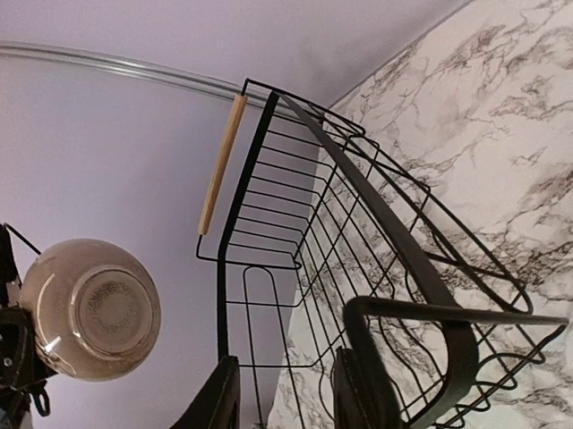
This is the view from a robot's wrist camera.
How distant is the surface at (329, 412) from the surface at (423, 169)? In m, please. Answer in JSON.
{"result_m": 0.345}
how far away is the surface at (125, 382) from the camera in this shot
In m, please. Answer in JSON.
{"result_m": 0.506}
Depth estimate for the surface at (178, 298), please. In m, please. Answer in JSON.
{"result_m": 0.566}
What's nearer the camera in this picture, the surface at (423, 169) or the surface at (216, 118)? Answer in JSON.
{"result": "surface at (423, 169)"}
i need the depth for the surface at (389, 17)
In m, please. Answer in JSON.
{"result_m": 0.351}
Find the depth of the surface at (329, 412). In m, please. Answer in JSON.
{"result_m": 0.367}
